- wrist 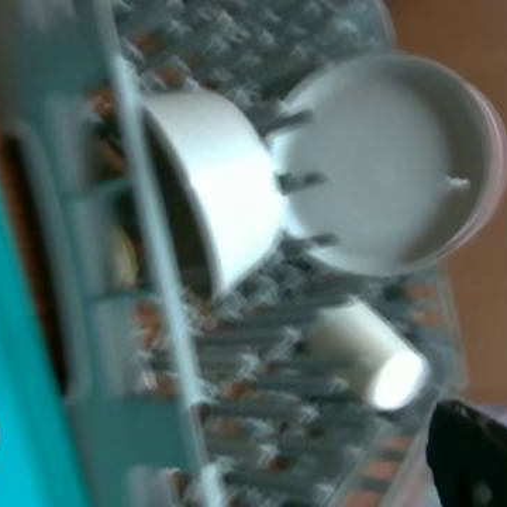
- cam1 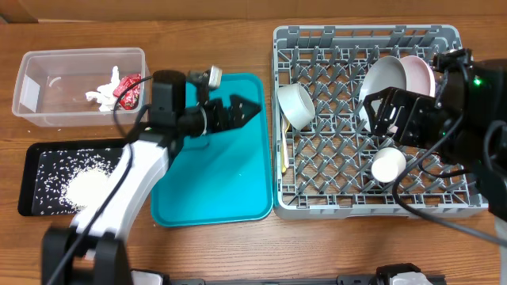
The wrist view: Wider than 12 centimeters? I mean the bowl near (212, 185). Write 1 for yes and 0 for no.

0

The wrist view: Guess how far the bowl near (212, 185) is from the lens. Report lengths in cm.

20 centimeters

